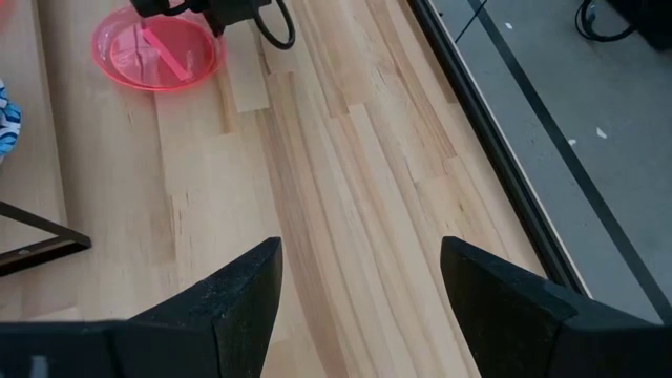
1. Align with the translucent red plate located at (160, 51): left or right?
left
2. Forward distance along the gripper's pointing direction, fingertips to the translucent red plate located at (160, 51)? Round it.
15in
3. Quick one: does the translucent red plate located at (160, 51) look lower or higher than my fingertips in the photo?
higher
